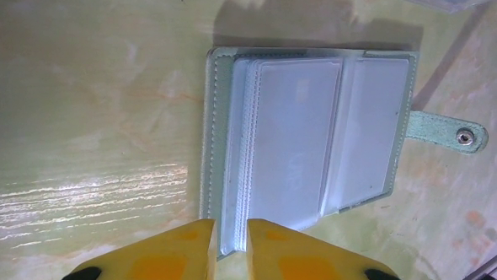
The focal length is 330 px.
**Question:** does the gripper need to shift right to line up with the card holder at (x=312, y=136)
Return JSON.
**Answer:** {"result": true}

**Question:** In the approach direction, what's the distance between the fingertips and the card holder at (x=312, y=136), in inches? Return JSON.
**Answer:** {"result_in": 3.0}

